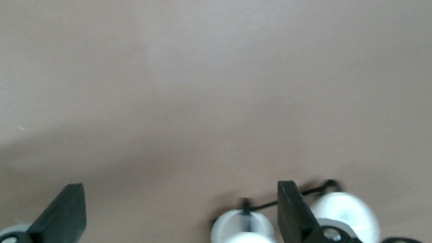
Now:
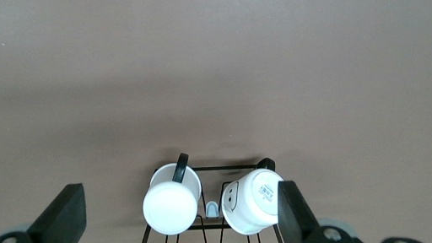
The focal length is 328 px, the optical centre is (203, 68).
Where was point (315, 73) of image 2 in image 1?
[350, 79]
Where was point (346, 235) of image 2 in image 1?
on the gripper
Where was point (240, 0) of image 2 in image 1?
[257, 24]
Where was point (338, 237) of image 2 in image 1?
on the gripper
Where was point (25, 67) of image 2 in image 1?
[50, 147]
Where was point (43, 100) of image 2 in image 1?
[76, 177]
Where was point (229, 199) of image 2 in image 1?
hidden
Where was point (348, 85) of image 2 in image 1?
[385, 82]
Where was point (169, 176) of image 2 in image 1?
[236, 228]
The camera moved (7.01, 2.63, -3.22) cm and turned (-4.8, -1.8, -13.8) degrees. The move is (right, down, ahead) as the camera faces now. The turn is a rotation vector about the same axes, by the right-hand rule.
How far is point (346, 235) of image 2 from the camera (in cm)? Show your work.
Match in image 1: it moves with the camera, so can't triangulate
Depth: about 10.3 cm
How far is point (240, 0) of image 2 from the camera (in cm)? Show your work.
Match in image 1: (257, 24)
Lens distortion: small
Without the rotation = (257, 24) rotated by (4.8, 1.8, 13.8) degrees = (281, 11)
Shift in x = 281 - 240 = 41 px
Pixels from centre = 281 - 203 = 78 px
Depth = (focal length * move right - pixels from centre * move ahead) / shift = (328 * 7.01 - 78 * (-3.22)) / 41 = (2299.28 - (-251.16)) / 41 = 2550.44 / 41 = 62.2 cm
